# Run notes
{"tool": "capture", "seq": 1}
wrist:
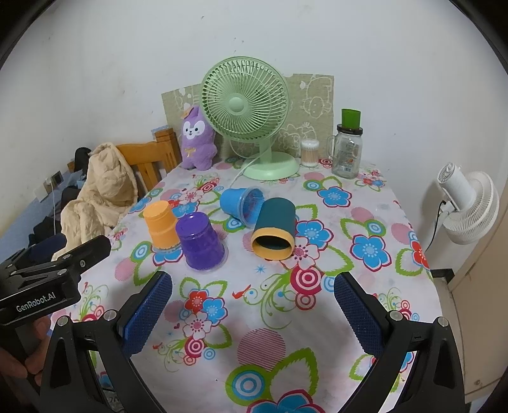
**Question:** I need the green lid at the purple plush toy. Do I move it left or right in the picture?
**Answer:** Left

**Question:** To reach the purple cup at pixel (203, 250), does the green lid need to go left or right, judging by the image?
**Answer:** Left

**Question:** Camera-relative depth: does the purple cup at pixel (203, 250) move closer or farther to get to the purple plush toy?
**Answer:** Farther

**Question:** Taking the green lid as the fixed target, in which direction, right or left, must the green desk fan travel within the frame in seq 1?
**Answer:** Right

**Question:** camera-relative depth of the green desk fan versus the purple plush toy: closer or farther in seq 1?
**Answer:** Closer

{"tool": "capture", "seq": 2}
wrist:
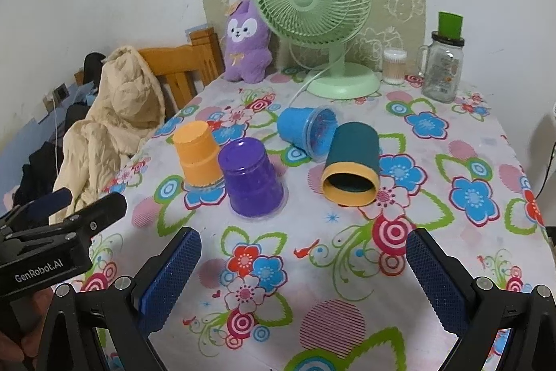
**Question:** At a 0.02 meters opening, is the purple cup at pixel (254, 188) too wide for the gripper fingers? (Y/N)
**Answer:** Y

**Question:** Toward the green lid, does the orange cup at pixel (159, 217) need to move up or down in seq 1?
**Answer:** Up

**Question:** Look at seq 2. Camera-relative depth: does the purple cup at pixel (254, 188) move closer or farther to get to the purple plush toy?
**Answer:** Farther

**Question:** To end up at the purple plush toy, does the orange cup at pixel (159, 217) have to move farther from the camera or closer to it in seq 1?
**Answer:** Farther

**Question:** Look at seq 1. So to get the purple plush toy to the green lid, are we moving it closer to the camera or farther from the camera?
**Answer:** Closer

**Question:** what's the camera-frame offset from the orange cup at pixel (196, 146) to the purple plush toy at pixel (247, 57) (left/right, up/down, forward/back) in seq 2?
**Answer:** Right by 0.00 meters, up by 0.23 meters and forward by 0.26 meters

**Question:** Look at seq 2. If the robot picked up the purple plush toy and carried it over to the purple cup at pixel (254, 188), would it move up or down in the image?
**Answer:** Down

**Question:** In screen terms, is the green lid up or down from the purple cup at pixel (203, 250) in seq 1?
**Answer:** Up

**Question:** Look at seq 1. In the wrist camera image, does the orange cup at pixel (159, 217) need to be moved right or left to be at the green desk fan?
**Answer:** Right

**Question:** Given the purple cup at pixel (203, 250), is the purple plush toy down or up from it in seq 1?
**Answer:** Up

